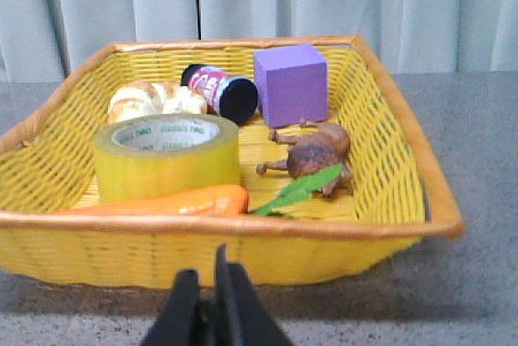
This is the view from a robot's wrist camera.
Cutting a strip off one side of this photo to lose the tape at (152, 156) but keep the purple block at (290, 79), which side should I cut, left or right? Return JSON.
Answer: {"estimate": "left"}
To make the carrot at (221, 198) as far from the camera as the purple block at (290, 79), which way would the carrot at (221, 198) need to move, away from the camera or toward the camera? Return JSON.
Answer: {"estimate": "away from the camera"}
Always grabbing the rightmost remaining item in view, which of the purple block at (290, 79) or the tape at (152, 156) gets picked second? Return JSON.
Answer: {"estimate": "the tape"}
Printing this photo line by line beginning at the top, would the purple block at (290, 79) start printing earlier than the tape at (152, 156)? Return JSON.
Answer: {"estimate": "yes"}
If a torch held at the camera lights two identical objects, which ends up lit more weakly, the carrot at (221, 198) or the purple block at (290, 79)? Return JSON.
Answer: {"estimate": "the purple block"}
